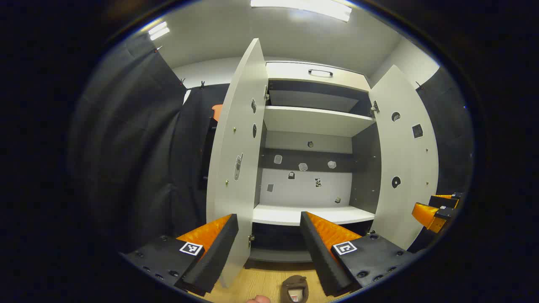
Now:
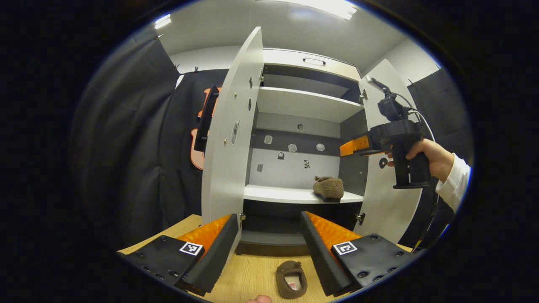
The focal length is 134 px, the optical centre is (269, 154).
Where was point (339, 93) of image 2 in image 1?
[348, 106]
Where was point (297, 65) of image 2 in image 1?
[303, 79]
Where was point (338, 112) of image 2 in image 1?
[349, 127]
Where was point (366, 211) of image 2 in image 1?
[376, 229]
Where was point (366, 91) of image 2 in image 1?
[377, 102]
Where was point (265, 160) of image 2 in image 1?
[275, 180]
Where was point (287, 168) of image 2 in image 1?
[298, 187]
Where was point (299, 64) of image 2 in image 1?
[305, 78]
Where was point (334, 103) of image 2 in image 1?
[344, 118]
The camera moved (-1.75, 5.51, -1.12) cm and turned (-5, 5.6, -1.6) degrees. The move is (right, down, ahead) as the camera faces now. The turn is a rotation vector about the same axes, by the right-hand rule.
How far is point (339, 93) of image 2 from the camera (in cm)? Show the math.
Same point in image 1: (348, 106)
Lens distortion: too large to triangulate
Estimated depth: about 66.1 cm
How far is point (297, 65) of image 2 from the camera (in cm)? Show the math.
Same point in image 1: (303, 79)
Lens distortion: too large to triangulate
Estimated depth: about 50.0 cm
